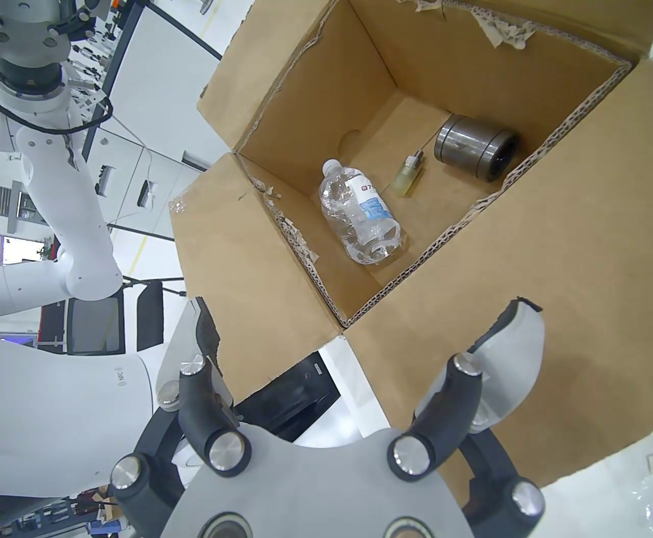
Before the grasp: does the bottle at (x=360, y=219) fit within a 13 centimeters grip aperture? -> Yes
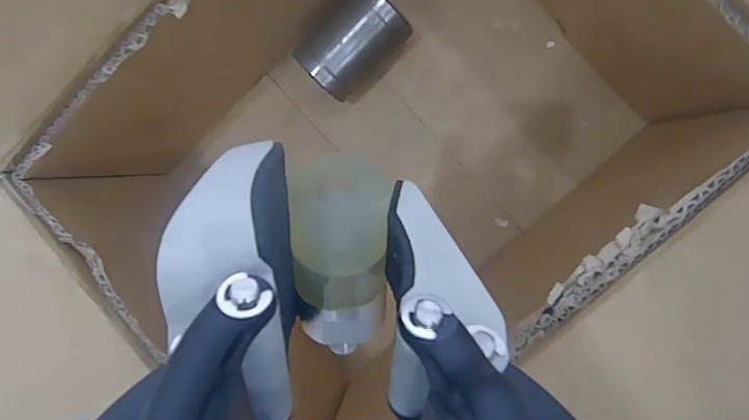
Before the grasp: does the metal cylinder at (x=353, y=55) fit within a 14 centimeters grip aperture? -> Yes
